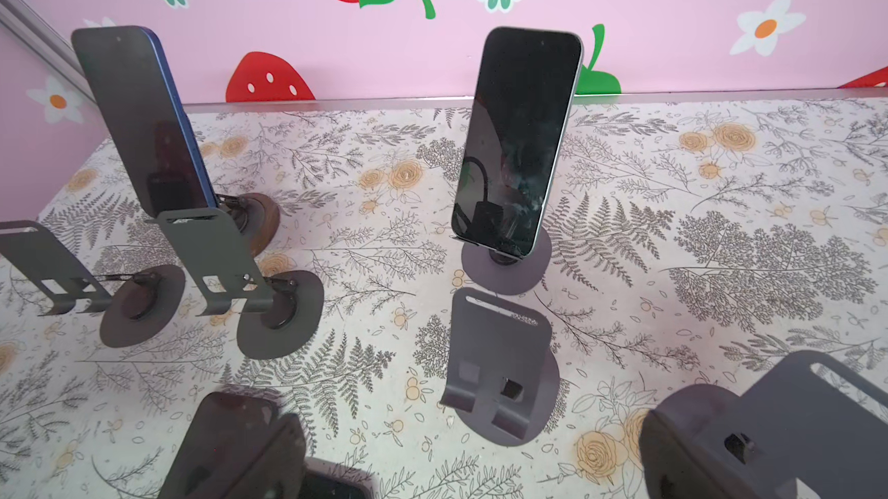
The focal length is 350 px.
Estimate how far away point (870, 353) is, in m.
0.251
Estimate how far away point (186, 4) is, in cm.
43.7
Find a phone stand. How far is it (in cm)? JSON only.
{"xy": [285, 299], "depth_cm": 32.9}
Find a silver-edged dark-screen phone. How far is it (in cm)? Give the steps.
Pixel: (531, 60)
Endpoints: (468, 129), (558, 148)
Size in the image = √((558 − 468)² + (148 − 129)²) = 92 px
Physical size ≈ 6.8 cm
Distance = focal length × physical size ÷ size in the image = 350 × 6.8 ÷ 92 = 25.9 cm
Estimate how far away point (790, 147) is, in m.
0.351
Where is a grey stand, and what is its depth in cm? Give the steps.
Pixel: (503, 277)
Endpoints: (467, 274), (550, 256)
Size in the image = √((550 − 467)² + (274 − 256)²) = 85 px
Physical size ≈ 8.0 cm
Distance = focal length × physical size ÷ size in the image = 350 × 8.0 ÷ 85 = 32.9 cm
